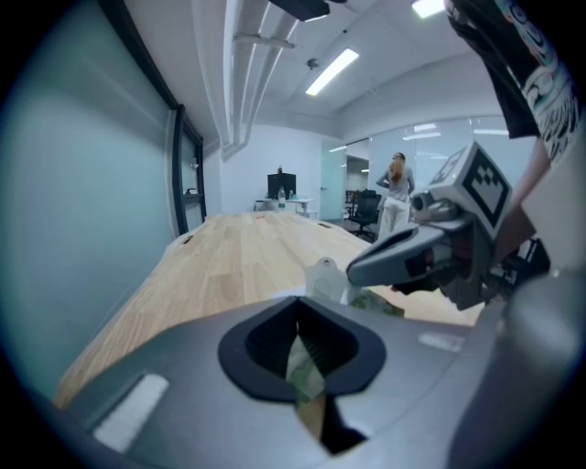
**Question:** distance from the pack at x=379, y=303 to the table at x=238, y=256?
**Answer:** 0.364 meters

**Question:** What is the distance between the camera and the surface at x=223, y=273?
**Answer:** 0.298 meters

**Question:** Depth of the surface at x=374, y=221 from the viewer?
**Answer:** 2.503 meters

**Question:** how far between the surface at x=346, y=143 and the surface at x=291, y=256
**Answer:** 4.340 meters

**Question:** Range to the surface at x=247, y=135?
**Answer:** 2.189 meters

**Question:** Is the table at x=238, y=256 set back farther from the camera than the pack at x=379, y=303?
**Answer:** yes

**Question:** Please tell me the depth of the surface at x=352, y=268 as seen from the camera.
**Answer:** 0.134 meters

**Question:** Of the two, the surface at x=291, y=256 and the surface at x=346, y=143, which one is farther back?
**Answer:** the surface at x=346, y=143

